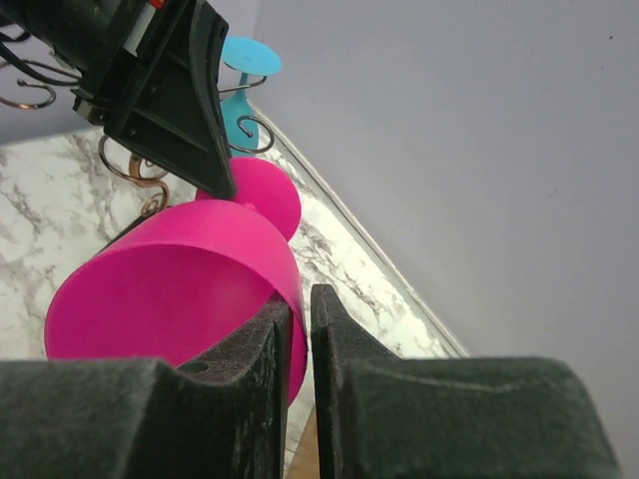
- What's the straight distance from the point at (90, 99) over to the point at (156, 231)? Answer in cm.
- ~14.4 centimetres
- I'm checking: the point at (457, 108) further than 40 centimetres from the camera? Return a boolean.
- True
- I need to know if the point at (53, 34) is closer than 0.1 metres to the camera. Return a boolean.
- False
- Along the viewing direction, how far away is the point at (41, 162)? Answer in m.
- Looks like 0.653 metres.
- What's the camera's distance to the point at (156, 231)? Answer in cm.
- It's about 13.0 centimetres away.
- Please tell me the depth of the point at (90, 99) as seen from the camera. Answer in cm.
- 22.3 centimetres from the camera.
